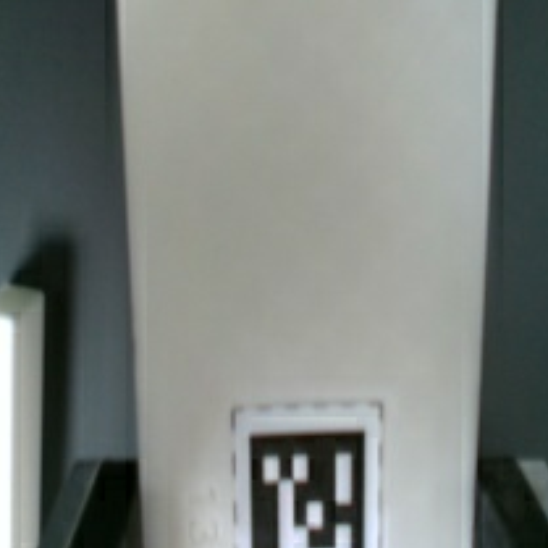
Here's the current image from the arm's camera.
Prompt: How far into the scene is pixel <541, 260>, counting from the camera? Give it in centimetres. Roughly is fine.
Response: 24 cm

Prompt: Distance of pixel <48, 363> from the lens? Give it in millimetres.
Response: 233 mm

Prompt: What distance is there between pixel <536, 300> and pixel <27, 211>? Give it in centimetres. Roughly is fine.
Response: 28 cm

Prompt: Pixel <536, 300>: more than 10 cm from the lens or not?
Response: yes

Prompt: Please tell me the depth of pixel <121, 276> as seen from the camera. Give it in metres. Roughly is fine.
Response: 0.23 m

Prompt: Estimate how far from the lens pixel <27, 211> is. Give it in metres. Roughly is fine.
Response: 0.22 m

